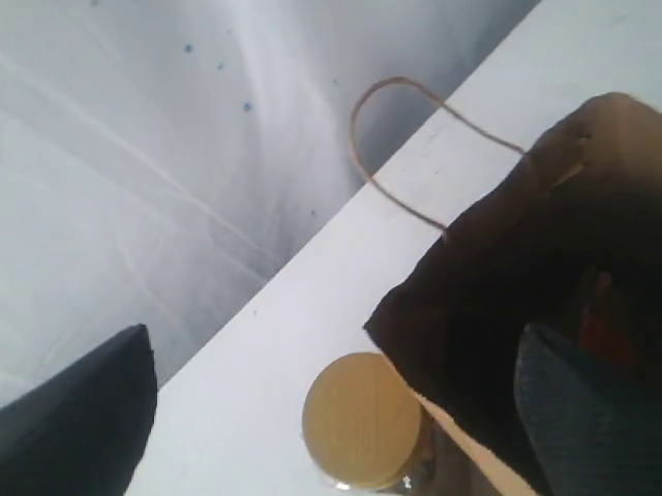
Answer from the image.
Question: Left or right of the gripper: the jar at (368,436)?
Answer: right

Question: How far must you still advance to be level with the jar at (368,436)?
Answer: 189mm

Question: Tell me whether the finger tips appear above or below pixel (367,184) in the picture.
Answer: below

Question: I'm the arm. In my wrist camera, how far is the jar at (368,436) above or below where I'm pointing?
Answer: down: 198mm

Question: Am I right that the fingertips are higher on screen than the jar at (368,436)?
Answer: yes

